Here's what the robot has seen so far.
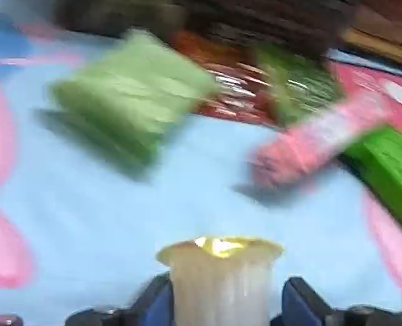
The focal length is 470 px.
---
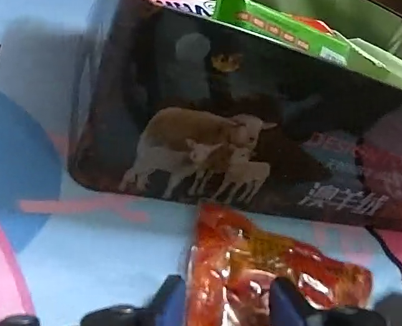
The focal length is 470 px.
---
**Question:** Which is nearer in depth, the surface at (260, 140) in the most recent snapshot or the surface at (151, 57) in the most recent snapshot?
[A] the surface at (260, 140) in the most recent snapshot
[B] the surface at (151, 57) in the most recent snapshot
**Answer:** [B] the surface at (151, 57) in the most recent snapshot

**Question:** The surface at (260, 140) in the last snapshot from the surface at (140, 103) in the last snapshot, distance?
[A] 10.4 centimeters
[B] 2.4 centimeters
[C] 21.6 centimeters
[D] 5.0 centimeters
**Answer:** [D] 5.0 centimeters

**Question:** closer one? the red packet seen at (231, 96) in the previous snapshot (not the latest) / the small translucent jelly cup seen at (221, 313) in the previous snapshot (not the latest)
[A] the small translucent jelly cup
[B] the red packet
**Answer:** [A] the small translucent jelly cup

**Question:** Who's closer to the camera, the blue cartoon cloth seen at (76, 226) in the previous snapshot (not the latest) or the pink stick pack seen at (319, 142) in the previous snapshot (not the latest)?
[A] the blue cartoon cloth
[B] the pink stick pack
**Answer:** [A] the blue cartoon cloth

